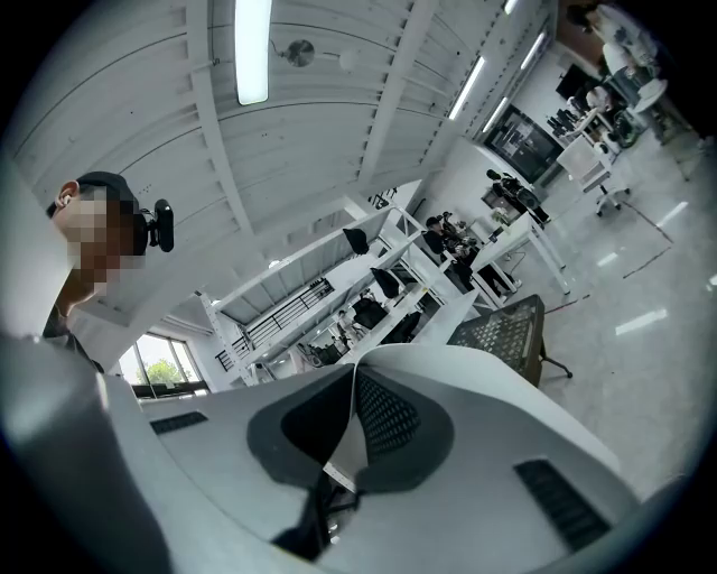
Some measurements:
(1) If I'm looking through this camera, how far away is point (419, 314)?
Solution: About 201.1cm.
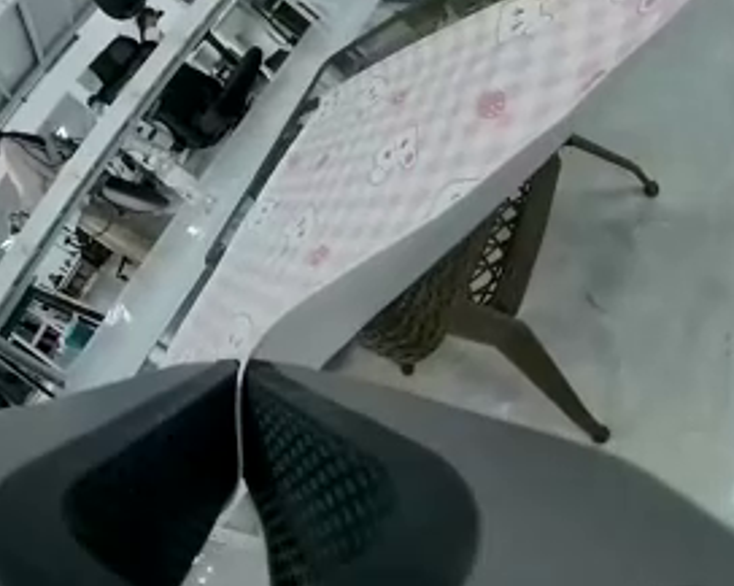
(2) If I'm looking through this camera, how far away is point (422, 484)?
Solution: About 7.5cm.
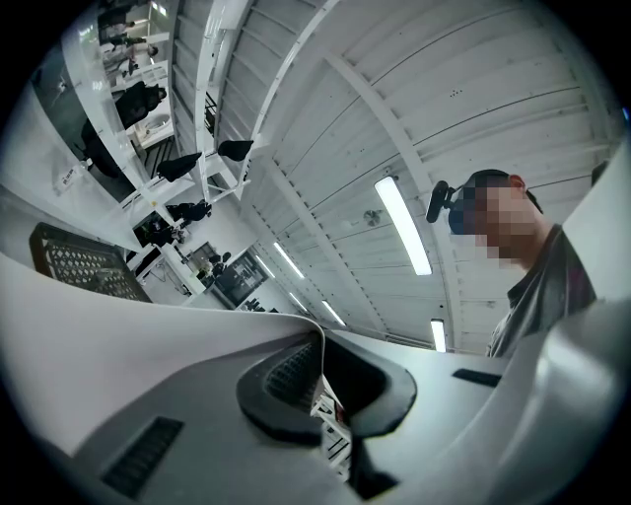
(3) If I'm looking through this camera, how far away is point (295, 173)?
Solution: About 215.3cm.
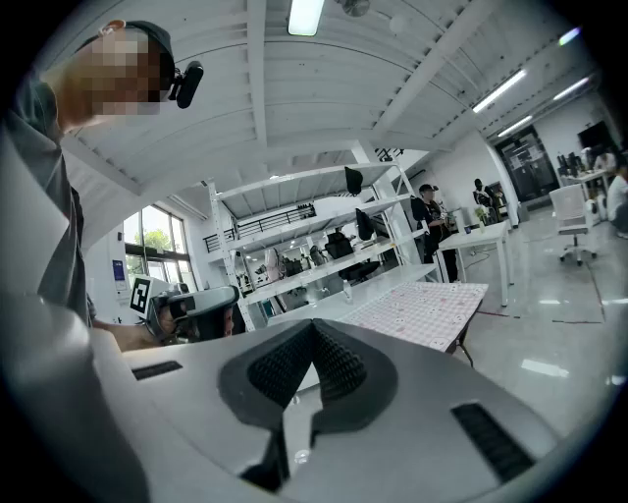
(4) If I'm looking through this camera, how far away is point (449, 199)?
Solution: About 331.4cm.
